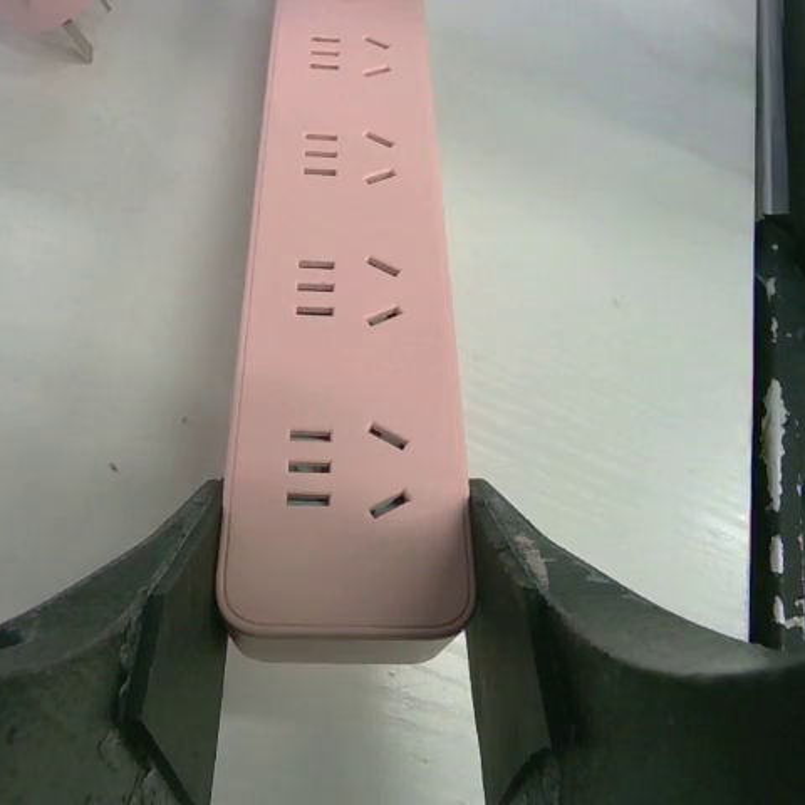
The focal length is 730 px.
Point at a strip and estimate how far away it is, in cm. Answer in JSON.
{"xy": [342, 337], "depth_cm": 14.5}
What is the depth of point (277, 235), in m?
0.160
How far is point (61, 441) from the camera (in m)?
0.170
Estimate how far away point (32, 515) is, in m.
0.162
